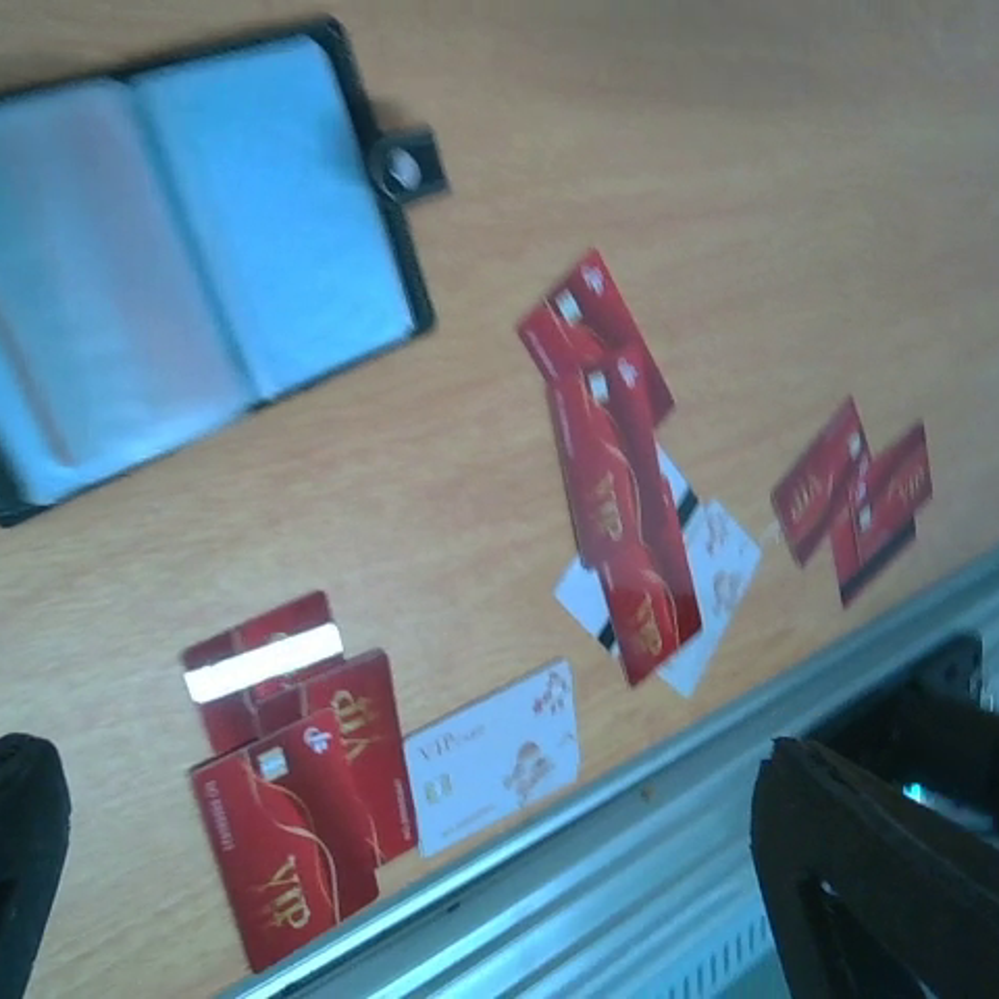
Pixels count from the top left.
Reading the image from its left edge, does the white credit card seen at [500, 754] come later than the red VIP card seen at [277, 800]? yes
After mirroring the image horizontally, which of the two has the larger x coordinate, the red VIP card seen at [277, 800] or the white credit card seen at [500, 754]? the red VIP card
